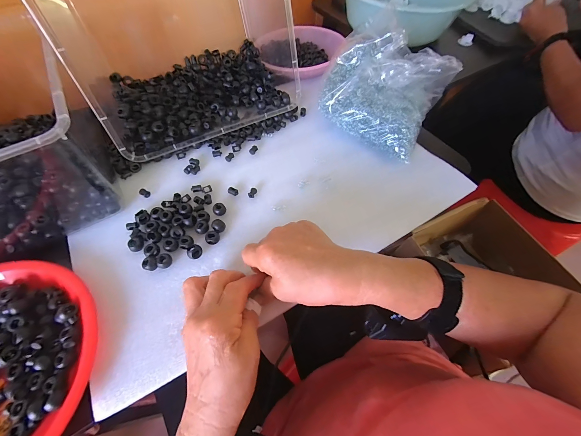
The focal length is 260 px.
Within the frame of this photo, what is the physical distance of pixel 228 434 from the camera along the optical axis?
0.211m

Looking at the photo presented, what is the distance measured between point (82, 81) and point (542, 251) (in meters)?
0.873

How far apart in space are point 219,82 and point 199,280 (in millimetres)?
371

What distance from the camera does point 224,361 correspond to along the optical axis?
212 mm

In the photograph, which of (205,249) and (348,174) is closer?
(205,249)

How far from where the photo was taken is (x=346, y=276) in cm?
23.0

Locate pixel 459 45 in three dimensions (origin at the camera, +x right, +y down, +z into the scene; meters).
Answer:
(0.403, -0.412, 0.627)

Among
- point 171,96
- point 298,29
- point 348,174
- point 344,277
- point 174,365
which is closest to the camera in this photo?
point 344,277

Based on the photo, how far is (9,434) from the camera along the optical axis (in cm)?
23.3

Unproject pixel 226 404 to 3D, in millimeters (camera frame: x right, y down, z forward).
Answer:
(-51, 148, 208)

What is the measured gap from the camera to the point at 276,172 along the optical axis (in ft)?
1.309

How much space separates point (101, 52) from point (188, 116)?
0.161m

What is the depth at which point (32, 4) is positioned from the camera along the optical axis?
266 mm

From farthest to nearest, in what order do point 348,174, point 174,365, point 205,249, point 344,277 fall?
point 348,174, point 205,249, point 174,365, point 344,277

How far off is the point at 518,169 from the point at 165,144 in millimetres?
811

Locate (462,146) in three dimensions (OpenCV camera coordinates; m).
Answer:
(0.558, -0.232, 0.851)

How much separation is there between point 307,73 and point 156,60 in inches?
10.60

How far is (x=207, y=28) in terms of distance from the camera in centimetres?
46.3

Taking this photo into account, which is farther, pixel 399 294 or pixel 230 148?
pixel 230 148

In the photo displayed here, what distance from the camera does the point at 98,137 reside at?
0.392 metres

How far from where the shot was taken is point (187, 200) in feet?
1.207

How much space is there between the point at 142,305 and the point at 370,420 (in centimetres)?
26.5
